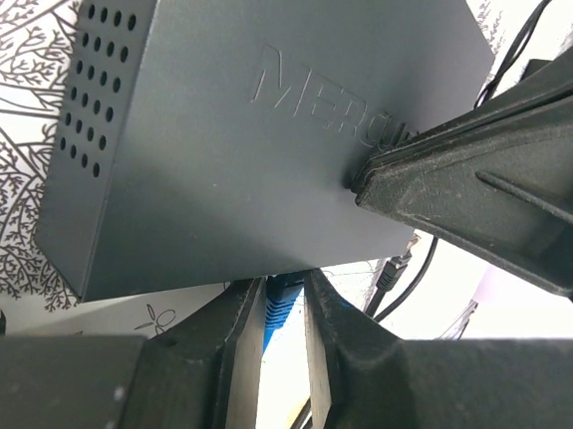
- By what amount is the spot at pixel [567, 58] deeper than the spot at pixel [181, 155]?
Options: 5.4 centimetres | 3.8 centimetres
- 5.4 centimetres
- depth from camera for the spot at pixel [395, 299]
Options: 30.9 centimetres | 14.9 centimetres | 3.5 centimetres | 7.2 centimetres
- 30.9 centimetres
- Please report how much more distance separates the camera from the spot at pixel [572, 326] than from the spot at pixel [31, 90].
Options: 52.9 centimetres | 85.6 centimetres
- 52.9 centimetres
